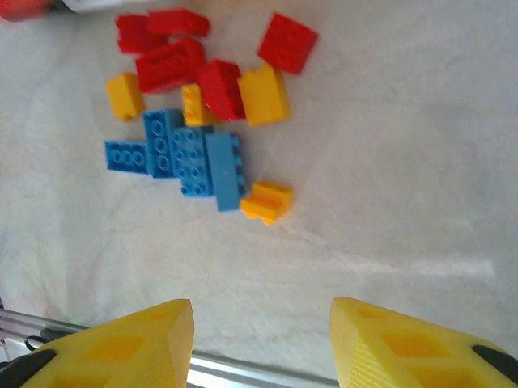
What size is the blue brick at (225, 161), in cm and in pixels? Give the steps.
Actual size ≈ 6.2 cm
Opposite edges: (221, 133), (232, 210)
Size in pixels = √((232 − 221)² + (210 − 133)²) = 78 px
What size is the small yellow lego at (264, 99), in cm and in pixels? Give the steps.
Actual size ≈ 4.0 cm
Opposite edges: (258, 70), (270, 122)
Size in pixels = √((270 − 258)² + (122 − 70)²) = 53 px
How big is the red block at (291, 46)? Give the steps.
Actual size ≈ 3.4 cm
Opposite edges: (266, 34), (308, 55)
Size in pixels = √((308 − 266)² + (55 − 34)²) = 47 px
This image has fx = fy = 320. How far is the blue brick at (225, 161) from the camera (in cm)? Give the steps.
Distance from the camera = focal length × actual size / size in pixels = 320 × 6.2 / 78 = 25.4 cm
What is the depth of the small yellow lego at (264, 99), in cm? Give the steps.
Distance from the camera = focal length × actual size / size in pixels = 320 × 4.0 / 53 = 24.2 cm
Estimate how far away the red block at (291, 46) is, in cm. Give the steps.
Distance from the camera = focal length × actual size / size in pixels = 320 × 3.4 / 47 = 23.1 cm
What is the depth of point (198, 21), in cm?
25.3
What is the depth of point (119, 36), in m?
0.279
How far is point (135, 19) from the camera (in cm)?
27.3
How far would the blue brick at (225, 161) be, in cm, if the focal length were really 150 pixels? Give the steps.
Distance from the camera = focal length × actual size / size in pixels = 150 × 6.2 / 78 = 11.9 cm
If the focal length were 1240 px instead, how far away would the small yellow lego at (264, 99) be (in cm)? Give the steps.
Distance from the camera = focal length × actual size / size in pixels = 1240 × 4.0 / 53 = 93.6 cm
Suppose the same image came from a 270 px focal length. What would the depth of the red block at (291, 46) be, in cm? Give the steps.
Distance from the camera = focal length × actual size / size in pixels = 270 × 3.4 / 47 = 19.5 cm
